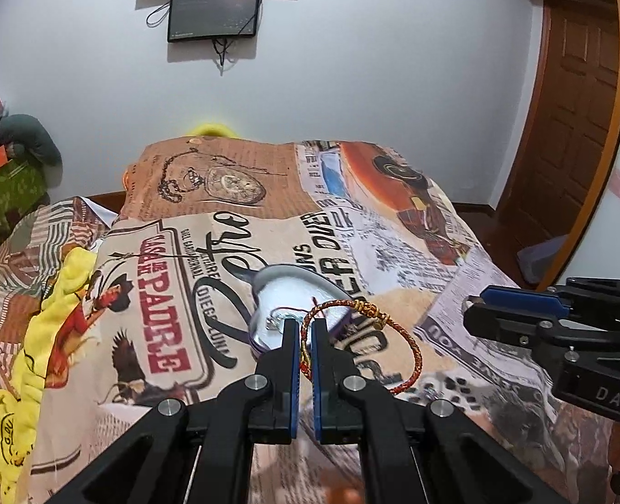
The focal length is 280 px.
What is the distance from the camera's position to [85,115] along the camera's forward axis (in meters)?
0.945

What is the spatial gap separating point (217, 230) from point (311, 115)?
1137 millimetres

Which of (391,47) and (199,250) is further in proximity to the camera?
(391,47)

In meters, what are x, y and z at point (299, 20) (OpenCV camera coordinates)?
(-0.046, -1.087, 0.983)

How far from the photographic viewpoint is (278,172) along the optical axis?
0.675m

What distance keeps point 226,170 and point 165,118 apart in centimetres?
88.6

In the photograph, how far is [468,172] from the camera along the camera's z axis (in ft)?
5.790

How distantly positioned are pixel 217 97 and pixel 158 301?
47.75 inches

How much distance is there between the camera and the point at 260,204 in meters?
0.539

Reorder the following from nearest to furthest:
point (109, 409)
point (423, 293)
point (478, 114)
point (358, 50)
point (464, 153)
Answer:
point (109, 409) → point (423, 293) → point (358, 50) → point (478, 114) → point (464, 153)

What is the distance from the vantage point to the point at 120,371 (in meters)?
0.196

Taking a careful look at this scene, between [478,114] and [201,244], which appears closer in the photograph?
[201,244]

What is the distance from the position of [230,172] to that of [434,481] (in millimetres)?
623

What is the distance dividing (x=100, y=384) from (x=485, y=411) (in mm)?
346

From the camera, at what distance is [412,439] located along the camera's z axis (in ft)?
0.205

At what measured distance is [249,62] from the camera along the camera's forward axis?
1.073 meters

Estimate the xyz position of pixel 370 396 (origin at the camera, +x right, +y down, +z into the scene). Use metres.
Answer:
(0.017, 0.042, 0.072)

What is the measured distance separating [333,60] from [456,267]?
4.047ft

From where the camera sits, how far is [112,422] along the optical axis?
6.02 inches

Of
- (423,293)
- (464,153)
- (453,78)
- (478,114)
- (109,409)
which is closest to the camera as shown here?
(109,409)

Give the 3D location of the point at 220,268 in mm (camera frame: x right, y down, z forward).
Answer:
(-102, 19, 310)

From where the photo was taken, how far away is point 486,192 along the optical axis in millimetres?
1929

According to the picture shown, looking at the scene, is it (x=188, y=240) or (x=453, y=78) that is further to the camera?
(x=453, y=78)
